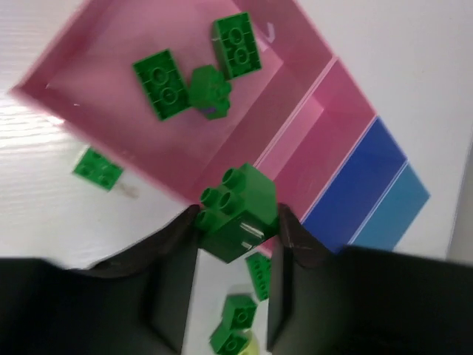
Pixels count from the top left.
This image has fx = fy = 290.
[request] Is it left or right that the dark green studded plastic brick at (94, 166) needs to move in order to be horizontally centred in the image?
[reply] right
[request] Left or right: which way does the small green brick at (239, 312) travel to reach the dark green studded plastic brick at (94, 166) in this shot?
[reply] left
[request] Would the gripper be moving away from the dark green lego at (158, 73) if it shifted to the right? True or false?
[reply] True.
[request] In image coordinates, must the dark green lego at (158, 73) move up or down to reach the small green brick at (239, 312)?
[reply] down
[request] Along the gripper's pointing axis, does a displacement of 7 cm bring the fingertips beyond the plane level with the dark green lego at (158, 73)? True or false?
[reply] False.
